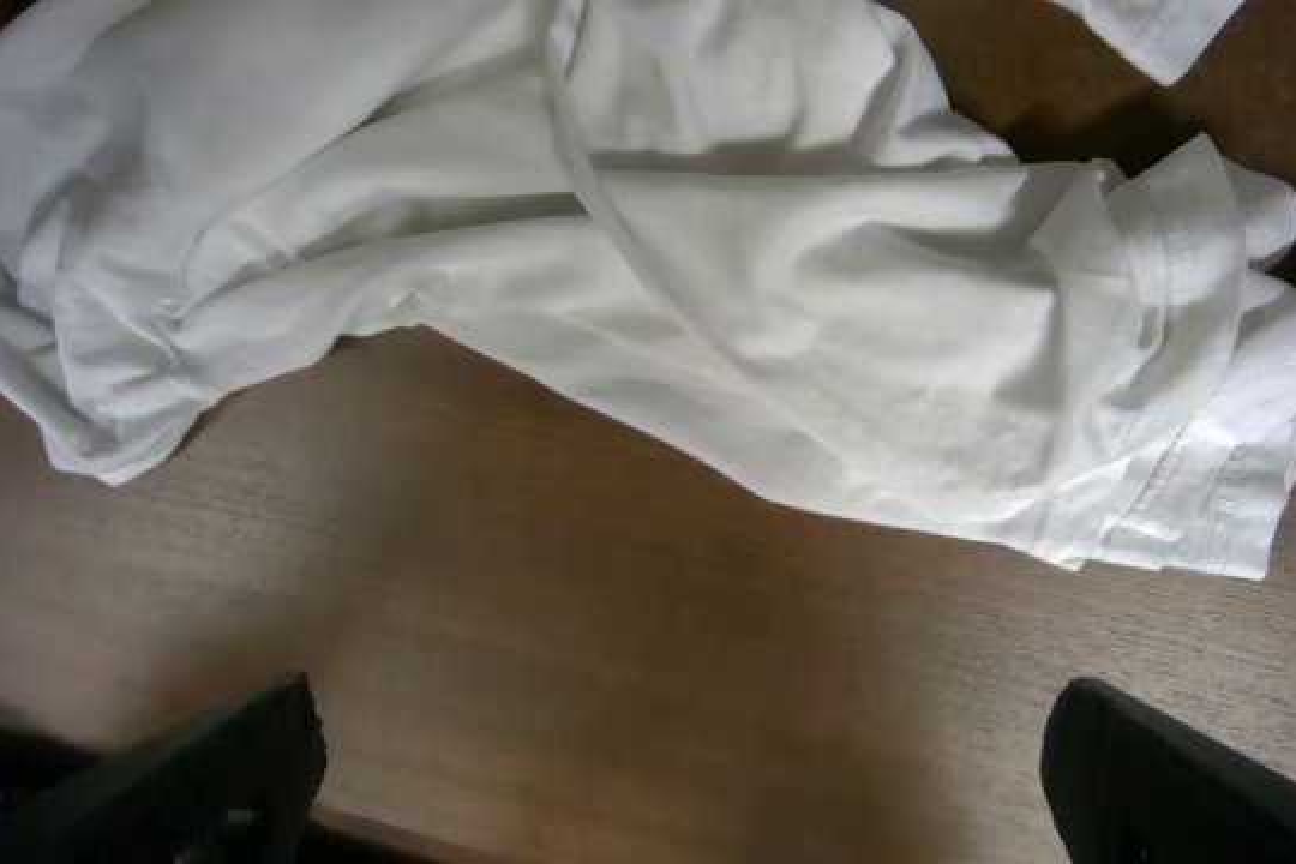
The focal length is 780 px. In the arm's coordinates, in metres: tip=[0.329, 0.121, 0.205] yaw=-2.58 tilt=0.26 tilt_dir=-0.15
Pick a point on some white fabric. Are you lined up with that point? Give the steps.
White fabric: pixel (973, 346)
Going straight down, the gripper lands at: (797, 382)
Gap right in the image: about 0.062 m
Gap up in the image: about 0.016 m
Image right, in the arm's axes = (cos(yaw), sin(yaw)) = (cos(-2.58), sin(-2.58)) = (-0.846, -0.533)
Image up, in the arm's axes = (-sin(yaw), cos(yaw)) = (0.533, -0.846)
Move = gap right * image right + gap up * image up = 0.062 * (-0.846, -0.533) + 0.016 * (0.533, -0.846) = (-0.044, -0.047) m
Goal = tip + move = (0.329, 0.121) + (-0.044, -0.047) = (0.285, 0.074) m
Distance to move = sqrt((-0.044)^2 + (-0.047)^2) = 0.064 m
Lined up (within 0.02 m)? 0.064 >= 0.02, so no
